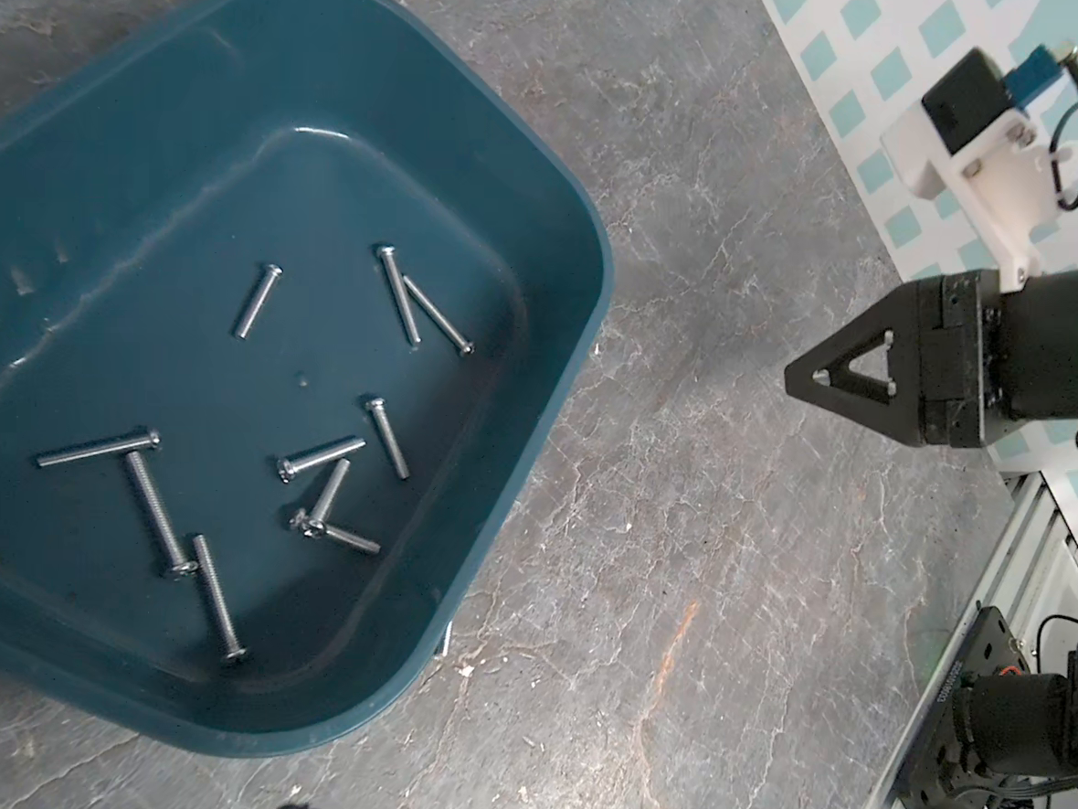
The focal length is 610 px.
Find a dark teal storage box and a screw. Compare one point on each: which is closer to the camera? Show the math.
Dark teal storage box: pixel (13, 316), depth ≈ 19.1 cm
Screw: pixel (373, 404), depth ≈ 25.5 cm
Depths: 19.1 < 25.5
Answer: dark teal storage box
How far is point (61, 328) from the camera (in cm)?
20.4
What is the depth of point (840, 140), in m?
0.630
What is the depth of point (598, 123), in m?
0.388
